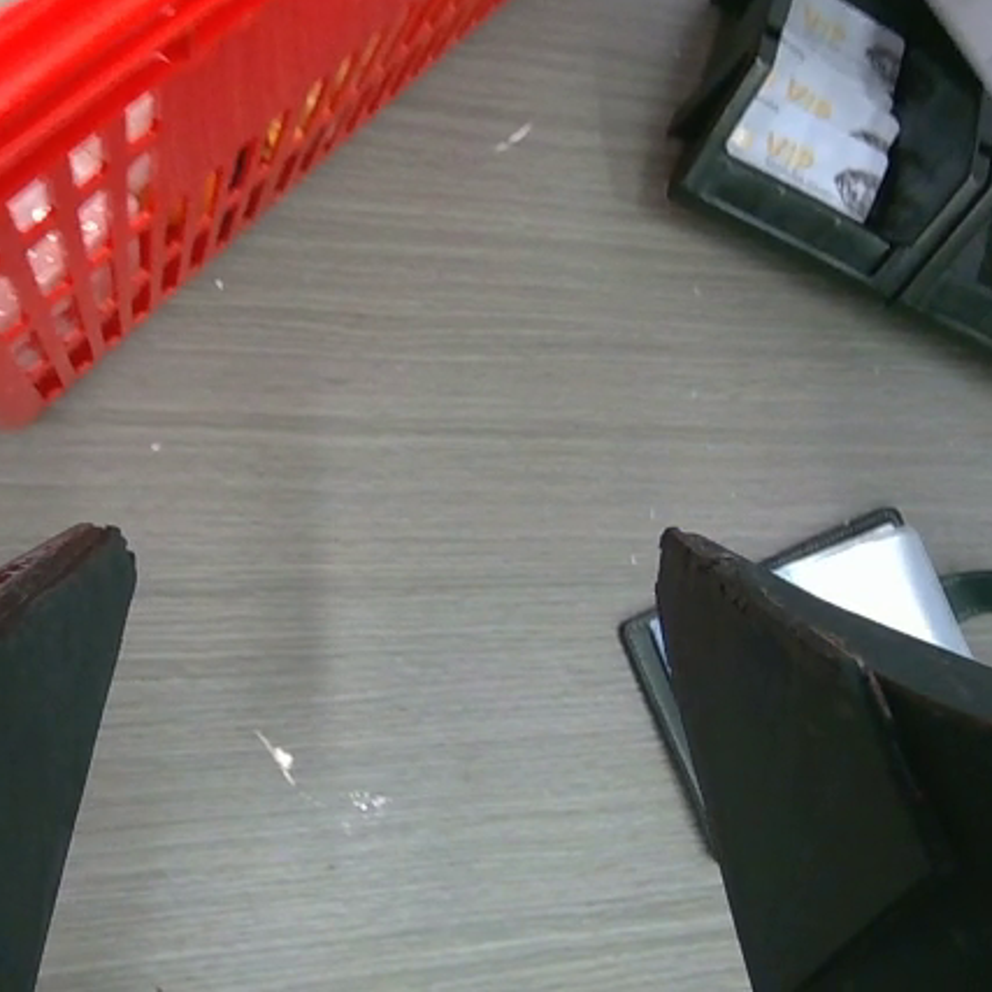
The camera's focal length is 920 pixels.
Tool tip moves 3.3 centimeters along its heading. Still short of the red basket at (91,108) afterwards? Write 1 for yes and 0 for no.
1
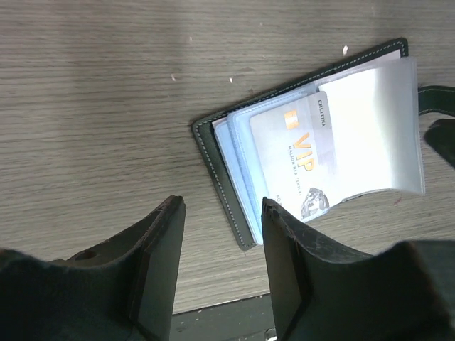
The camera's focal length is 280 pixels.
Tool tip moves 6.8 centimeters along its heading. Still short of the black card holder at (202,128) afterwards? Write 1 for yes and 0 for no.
0
